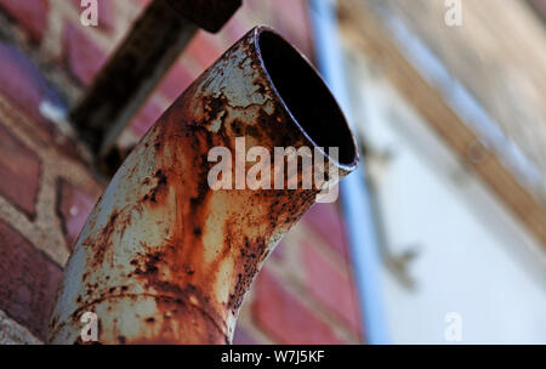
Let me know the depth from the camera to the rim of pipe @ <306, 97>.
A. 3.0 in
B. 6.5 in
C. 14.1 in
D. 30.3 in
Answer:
D. 30.3 in
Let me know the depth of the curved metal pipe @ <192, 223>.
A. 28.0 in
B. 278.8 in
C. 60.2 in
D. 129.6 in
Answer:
A. 28.0 in
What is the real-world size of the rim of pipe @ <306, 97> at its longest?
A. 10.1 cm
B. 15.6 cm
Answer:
A. 10.1 cm
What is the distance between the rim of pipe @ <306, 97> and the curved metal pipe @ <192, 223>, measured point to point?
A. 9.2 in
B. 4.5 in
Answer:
B. 4.5 in
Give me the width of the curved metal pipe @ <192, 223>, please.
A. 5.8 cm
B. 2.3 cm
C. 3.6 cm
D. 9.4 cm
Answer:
D. 9.4 cm
